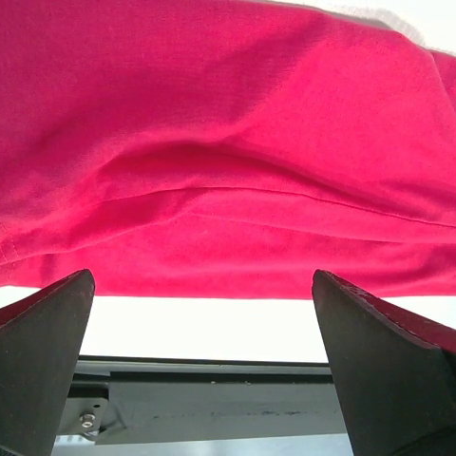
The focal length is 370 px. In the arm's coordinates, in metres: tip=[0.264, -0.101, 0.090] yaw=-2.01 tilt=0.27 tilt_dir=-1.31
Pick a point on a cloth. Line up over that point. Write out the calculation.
Cloth: pixel (177, 147)
Going straight down, the gripper lands at: (180, 200)
Offset right in the picture ≈ 0.002 m
Offset up in the picture ≈ 0.022 m
Picture right, in the arm's axes = (cos(yaw), sin(yaw)) = (cos(-2.01), sin(-2.01)) = (-0.425, -0.905)
Picture up, in the arm's axes = (-sin(yaw), cos(yaw)) = (0.905, -0.425)
Move = offset right × picture right + offset up × picture up = 0.002 × (-0.425, -0.905) + 0.022 × (0.905, -0.425) = (0.019, -0.011) m
New position = tip + move = (0.264, -0.101) + (0.019, -0.011) = (0.283, -0.112) m
Distance to move = √(0.019² + (-0.011)²) = 0.022 m
Lined up to begin with (within 0.02 m)? 0.022 ≥ 0.02, so no
